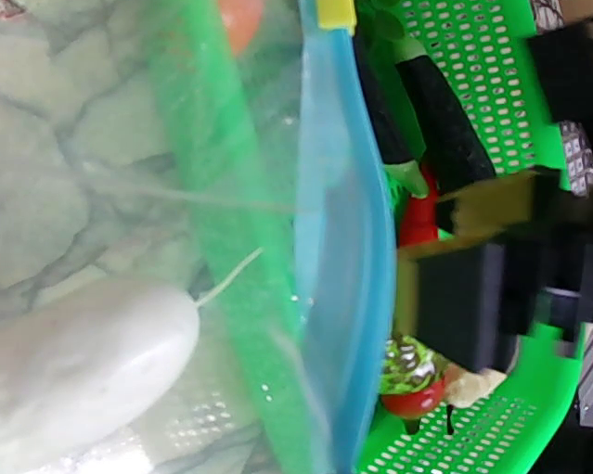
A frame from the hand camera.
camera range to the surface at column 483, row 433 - 38.9 cm
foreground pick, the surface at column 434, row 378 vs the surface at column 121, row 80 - The surface at column 121, row 80
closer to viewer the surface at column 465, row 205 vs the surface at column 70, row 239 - The surface at column 70, row 239
